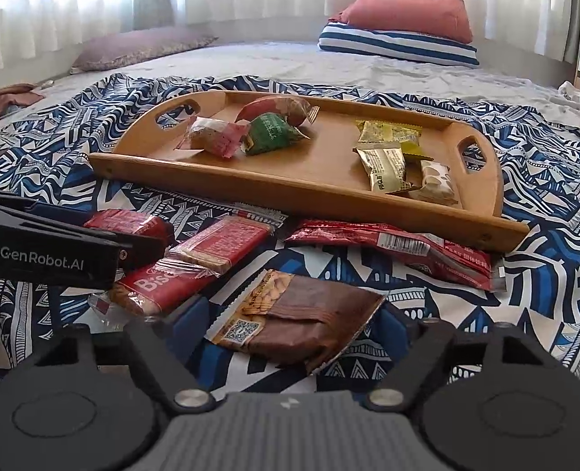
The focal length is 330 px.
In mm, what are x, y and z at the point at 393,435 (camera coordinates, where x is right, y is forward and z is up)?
(17, 47, -34)

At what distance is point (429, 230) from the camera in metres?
0.211

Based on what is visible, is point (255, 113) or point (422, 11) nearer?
point (255, 113)

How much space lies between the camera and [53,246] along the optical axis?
0.102m

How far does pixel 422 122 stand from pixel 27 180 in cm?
46.9

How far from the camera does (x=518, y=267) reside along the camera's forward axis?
186mm

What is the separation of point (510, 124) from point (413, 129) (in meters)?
0.221

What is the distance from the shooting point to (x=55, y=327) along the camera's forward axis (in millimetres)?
143

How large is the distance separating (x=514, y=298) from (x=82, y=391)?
206mm

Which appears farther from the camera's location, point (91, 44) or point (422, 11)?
point (91, 44)

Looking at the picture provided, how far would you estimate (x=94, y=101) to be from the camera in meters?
0.581

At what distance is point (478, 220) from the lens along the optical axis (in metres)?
0.197

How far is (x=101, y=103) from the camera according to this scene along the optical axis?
55.5 cm

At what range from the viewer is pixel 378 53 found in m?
1.092

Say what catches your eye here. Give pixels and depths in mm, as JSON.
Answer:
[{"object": "long red packet", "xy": [389, 250], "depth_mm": 190}, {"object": "tray", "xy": [295, 201], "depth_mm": 233}, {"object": "brown almond bar", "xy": [299, 317], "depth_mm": 141}, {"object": "purple pillow", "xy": [143, 45], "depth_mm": 1237}]

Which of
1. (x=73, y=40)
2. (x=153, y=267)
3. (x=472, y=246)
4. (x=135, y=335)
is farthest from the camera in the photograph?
(x=73, y=40)

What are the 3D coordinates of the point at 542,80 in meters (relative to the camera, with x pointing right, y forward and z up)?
(1.275, 1.186, 0.764)

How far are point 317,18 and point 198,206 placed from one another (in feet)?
5.185
